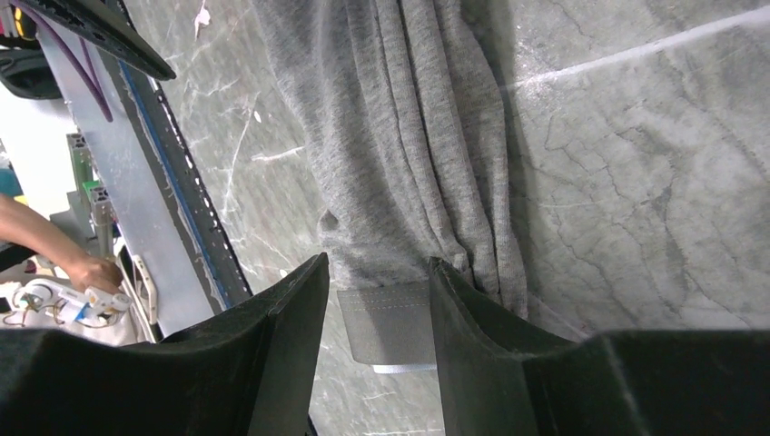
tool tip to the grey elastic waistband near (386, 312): 2.1 centimeters
